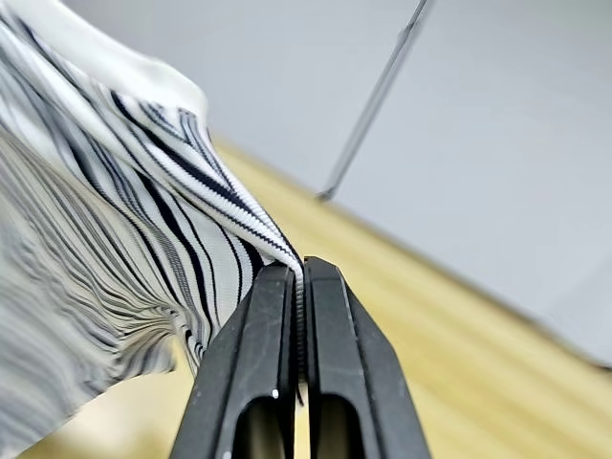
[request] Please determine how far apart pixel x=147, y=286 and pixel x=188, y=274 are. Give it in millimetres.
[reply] 32
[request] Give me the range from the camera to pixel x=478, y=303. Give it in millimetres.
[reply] 731
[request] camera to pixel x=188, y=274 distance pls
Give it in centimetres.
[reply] 11.5
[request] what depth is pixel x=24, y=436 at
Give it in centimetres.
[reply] 17.5
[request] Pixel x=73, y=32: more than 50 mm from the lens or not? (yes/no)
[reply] Yes.
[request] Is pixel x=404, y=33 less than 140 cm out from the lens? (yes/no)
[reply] Yes.
